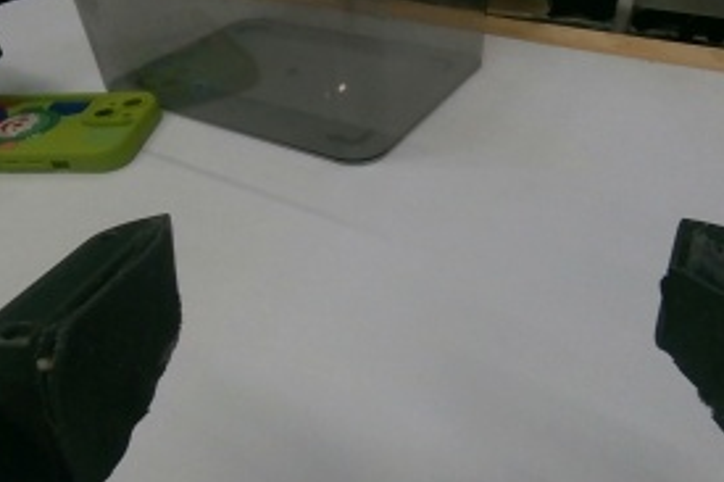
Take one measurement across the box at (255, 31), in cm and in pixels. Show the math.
True size ≈ 24.9 cm
Edges: (88, 31), (480, 31)
Apparent size = 480 - 88 = 392 px
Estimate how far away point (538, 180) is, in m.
0.285
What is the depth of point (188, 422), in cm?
18.8
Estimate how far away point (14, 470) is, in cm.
6.3
